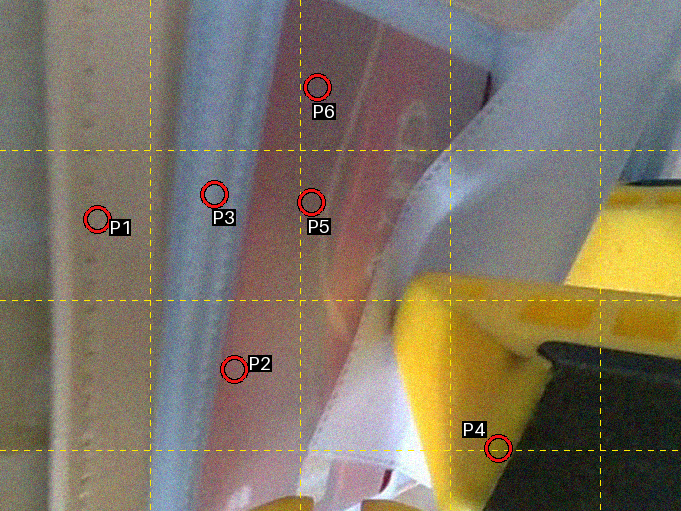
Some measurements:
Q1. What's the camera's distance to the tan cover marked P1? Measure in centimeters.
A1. 8.0

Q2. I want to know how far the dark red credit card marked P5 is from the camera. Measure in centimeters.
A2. 10.0

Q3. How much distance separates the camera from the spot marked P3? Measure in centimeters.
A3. 8.5

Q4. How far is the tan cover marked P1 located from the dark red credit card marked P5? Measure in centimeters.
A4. 3.2

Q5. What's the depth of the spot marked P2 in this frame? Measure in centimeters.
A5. 9.6

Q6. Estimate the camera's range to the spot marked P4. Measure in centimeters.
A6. 8.8

